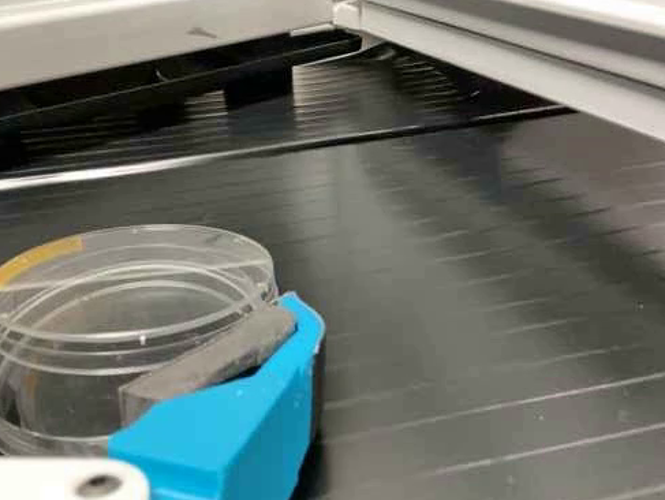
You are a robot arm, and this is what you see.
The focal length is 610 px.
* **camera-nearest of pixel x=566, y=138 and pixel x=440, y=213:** pixel x=440, y=213
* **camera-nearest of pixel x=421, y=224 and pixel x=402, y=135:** pixel x=421, y=224
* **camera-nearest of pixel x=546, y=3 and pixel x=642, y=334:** pixel x=642, y=334
